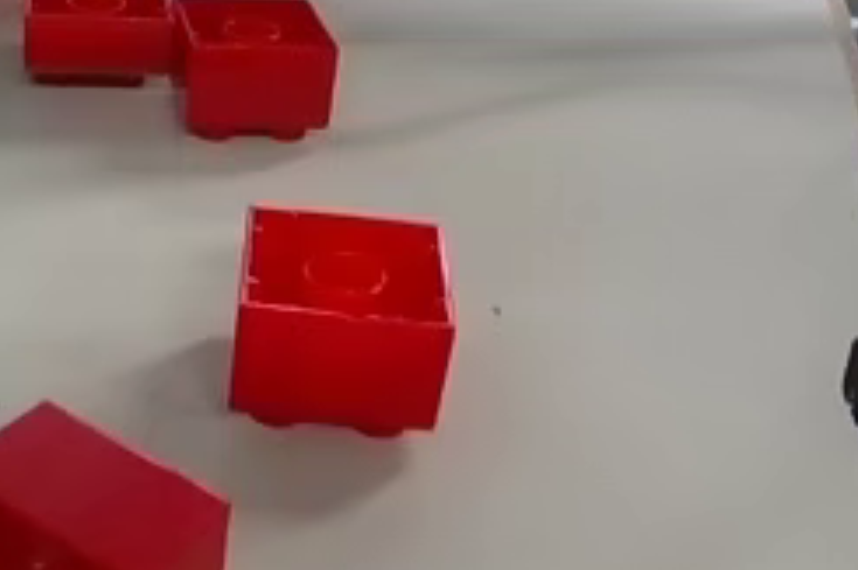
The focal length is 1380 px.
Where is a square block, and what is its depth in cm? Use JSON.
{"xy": [257, 75], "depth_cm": 29.4}
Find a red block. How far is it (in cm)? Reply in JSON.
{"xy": [75, 526], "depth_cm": 16.9}
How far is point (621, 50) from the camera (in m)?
0.36
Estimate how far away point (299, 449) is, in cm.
21.1
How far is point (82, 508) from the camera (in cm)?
17.2
